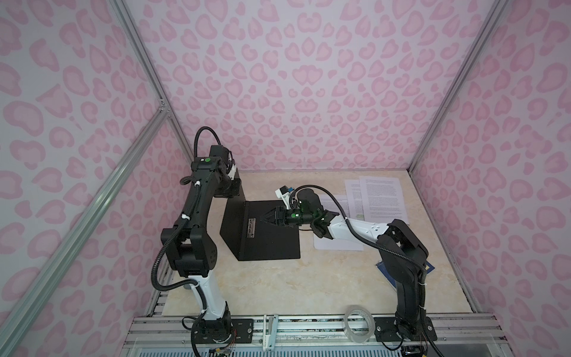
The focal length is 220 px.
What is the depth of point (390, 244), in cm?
50.8
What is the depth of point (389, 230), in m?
0.55
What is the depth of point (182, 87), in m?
0.91
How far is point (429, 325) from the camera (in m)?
0.75
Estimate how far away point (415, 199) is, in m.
1.11
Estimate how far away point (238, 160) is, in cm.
119.7
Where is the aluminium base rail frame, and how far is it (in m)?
(479, 336), 0.742 m
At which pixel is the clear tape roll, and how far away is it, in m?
(356, 338), 0.716 m
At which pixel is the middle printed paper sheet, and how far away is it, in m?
(356, 206), 1.079 m
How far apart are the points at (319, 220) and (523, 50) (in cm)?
79.4
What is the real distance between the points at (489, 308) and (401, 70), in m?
0.94
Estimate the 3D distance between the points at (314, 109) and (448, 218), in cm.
78.4
